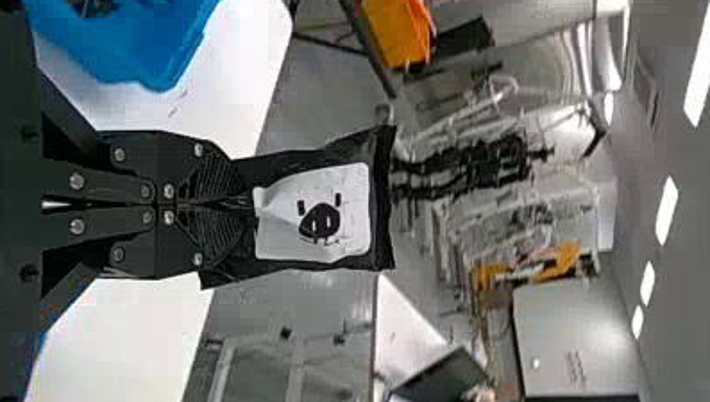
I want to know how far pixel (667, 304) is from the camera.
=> 17.8 ft.
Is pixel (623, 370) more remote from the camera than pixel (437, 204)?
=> Yes.
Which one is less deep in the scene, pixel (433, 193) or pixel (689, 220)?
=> Pixel (433, 193).
